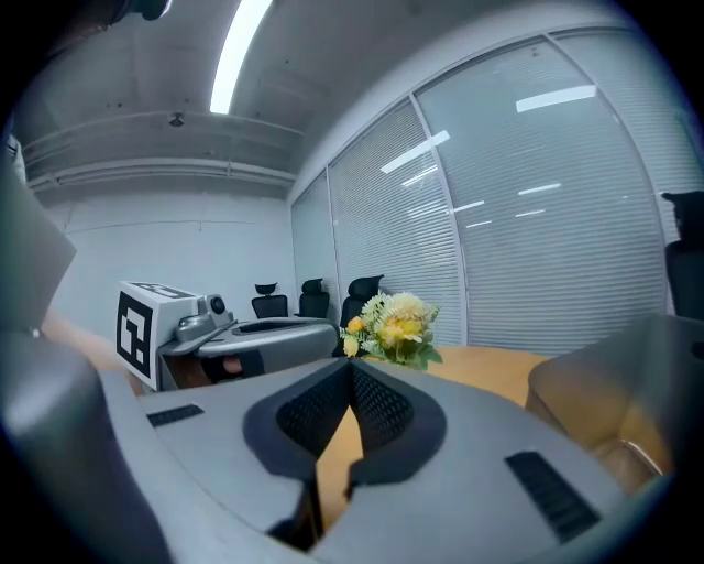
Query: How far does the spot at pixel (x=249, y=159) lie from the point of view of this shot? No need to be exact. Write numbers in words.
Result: two hundred four centimetres
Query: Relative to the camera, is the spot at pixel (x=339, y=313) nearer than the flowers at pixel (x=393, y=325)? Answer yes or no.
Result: no
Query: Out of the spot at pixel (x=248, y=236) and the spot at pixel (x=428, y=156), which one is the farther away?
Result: the spot at pixel (x=248, y=236)
